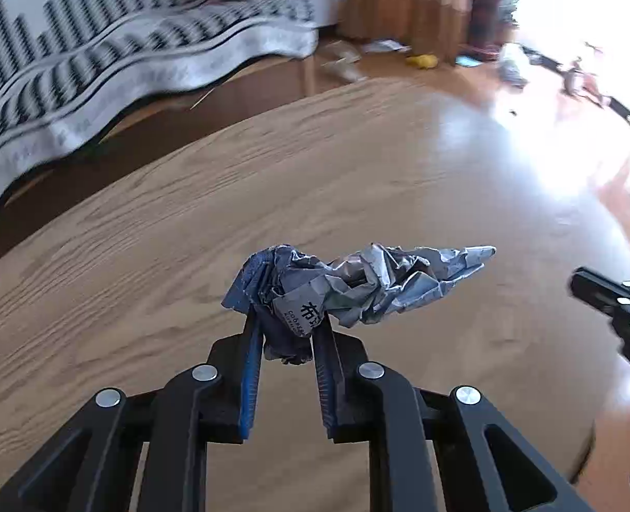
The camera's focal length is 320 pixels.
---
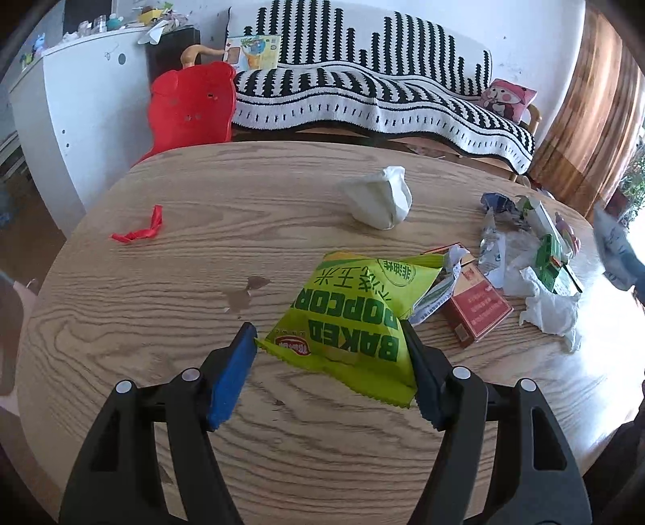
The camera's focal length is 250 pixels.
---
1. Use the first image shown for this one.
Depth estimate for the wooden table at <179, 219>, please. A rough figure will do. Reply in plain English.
Roughly 28 centimetres from the viewpoint.
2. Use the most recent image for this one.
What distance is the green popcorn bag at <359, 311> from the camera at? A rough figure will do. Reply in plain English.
Its depth is about 9 centimetres.
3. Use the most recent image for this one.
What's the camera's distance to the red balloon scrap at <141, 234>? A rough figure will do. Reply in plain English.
Looks like 21 centimetres.
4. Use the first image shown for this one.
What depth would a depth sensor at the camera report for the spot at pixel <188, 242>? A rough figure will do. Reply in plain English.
It's roughly 27 centimetres from the lens.
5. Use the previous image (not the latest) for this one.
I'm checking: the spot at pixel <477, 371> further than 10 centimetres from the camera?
Yes.
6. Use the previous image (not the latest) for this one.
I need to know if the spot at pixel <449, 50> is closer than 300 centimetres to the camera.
Yes.
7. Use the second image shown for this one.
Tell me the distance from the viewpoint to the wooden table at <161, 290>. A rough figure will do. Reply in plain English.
It's 18 centimetres away.
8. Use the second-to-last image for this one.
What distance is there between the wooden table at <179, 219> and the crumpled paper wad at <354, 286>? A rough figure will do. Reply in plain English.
Roughly 24 centimetres.
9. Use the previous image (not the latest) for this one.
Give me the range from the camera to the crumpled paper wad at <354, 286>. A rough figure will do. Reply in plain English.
Somewhere near 10 centimetres.
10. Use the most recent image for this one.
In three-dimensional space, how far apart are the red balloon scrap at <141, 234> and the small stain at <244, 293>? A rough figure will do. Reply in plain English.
Roughly 14 centimetres in a straight line.
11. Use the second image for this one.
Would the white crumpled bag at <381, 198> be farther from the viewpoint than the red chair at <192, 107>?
No.
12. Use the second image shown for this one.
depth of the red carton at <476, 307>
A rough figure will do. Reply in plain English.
Depth: 17 centimetres.
